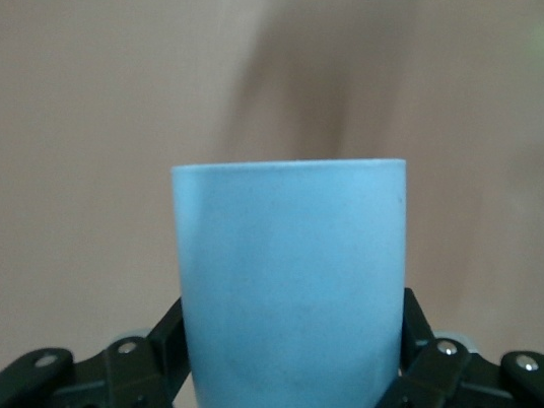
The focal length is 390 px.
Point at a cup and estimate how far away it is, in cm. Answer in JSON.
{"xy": [290, 246], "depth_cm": 9.9}
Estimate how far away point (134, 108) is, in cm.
52.3
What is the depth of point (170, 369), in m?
0.121
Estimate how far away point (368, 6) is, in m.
0.603
